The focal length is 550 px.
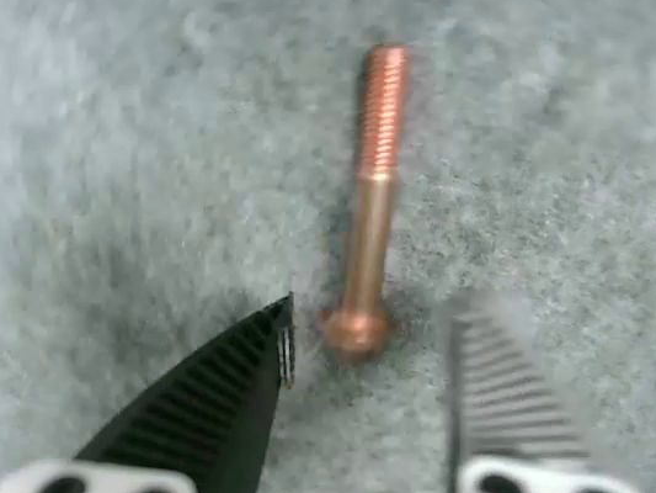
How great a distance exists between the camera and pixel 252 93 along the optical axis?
0.134 meters

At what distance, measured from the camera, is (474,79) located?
125 mm

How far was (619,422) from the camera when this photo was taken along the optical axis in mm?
155

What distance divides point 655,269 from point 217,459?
11.1 cm

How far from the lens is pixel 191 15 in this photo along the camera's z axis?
0.128 m

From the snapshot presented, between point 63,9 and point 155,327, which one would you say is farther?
point 155,327

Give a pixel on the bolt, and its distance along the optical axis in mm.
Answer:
(372, 201), 133 mm

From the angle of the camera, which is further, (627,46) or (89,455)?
(627,46)

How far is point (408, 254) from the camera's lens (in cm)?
14.4

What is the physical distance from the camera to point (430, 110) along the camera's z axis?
12.9 centimetres

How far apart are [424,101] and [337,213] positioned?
0.115 ft

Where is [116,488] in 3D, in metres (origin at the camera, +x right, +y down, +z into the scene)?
(-0.028, 0.032, 0.073)

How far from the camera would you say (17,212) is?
159 millimetres

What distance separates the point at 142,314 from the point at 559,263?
11.7cm

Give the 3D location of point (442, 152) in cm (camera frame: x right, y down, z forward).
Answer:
(2.7, -2.2, 13.2)

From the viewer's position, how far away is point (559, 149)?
12.8 centimetres

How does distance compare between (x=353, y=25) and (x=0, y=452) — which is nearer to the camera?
(x=353, y=25)
